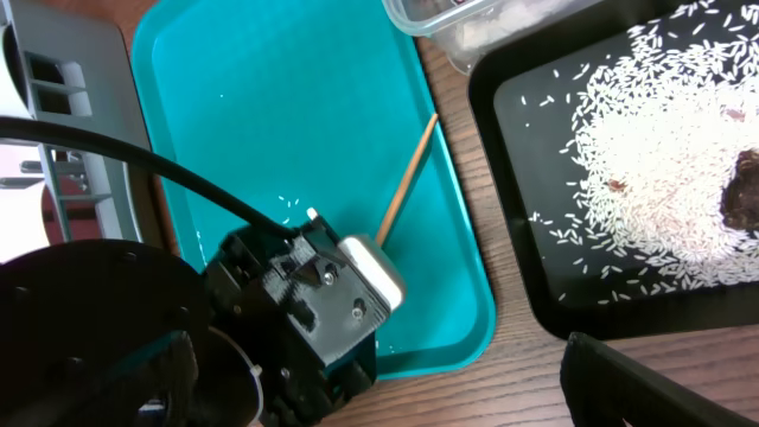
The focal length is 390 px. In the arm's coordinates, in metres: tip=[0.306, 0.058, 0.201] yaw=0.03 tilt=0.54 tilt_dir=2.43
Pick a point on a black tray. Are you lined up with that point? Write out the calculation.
Black tray: pixel (713, 307)
Spot straight below the gripper: (491, 240)
Offset right in the image ≈ 0.128 m
Offset up in the image ≈ -0.030 m
Image right, in the arm's axes = (cos(yaw), sin(yaw)) = (cos(0.03), sin(0.03)) = (1.000, 0.030)
Image up, in the arm's axes = (-sin(yaw), cos(yaw)) = (-0.030, 1.000)
Move = offset right × image right + offset up × image up = 0.128 × (1.000, 0.030) + (-0.030) × (-0.030, 1.000) = (0.129, -0.026) m
New position = tip + move = (0.306, 0.058) + (0.129, -0.026) = (0.435, 0.032) m
Distance to move = √(0.129² + (-0.026)²) = 0.132 m
Lined up (within 0.02 m)? 0.132 ≥ 0.02, so no
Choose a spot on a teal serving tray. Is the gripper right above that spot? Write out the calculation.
Teal serving tray: pixel (288, 108)
Spot straight below the gripper: (491, 240)
Offset right in the image ≈ -0.183 m
Offset up in the image ≈ 0.109 m
Image right, in the arm's axes = (cos(yaw), sin(yaw)) = (cos(0.03), sin(0.03)) = (1.000, 0.030)
Image up, in the arm's axes = (-sin(yaw), cos(yaw)) = (-0.030, 1.000)
Move = offset right × image right + offset up × image up = -0.183 × (1.000, 0.030) + 0.109 × (-0.030, 1.000) = (-0.186, 0.104) m
New position = tip + move = (0.306, 0.058) + (-0.186, 0.104) = (0.120, 0.162) m
Distance to move = √((-0.186)² + 0.104²) = 0.213 m
Lined up (within 0.02 m)? 0.213 ≥ 0.02, so no
